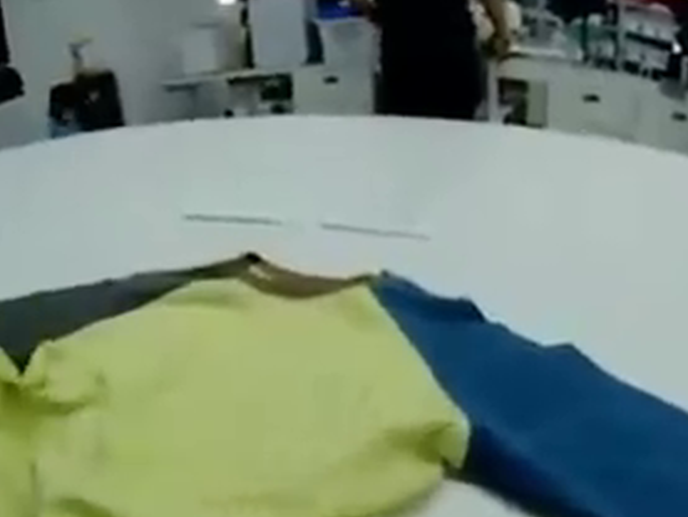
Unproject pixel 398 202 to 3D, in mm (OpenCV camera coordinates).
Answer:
(62, -64, 593)

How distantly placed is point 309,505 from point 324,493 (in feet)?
0.04

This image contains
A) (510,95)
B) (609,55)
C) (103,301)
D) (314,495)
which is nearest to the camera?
(314,495)

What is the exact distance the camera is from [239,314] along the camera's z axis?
1.235 feet

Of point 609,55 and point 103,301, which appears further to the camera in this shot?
point 609,55

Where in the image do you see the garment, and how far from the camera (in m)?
[199,475], 0.215 m

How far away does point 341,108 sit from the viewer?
2.45 meters

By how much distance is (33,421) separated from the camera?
23.9cm

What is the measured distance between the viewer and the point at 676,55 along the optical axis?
3788 millimetres

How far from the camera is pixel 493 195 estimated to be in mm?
611

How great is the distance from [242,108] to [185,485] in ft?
10.72

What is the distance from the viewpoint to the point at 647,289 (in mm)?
407

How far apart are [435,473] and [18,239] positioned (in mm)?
625

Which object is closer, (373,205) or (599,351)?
(599,351)

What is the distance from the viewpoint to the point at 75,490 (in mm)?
187

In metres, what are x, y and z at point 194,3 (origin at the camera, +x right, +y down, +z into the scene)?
(-0.919, -1.730, 3.101)

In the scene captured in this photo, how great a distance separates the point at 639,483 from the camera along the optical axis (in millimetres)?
219

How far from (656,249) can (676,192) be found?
25.3 cm
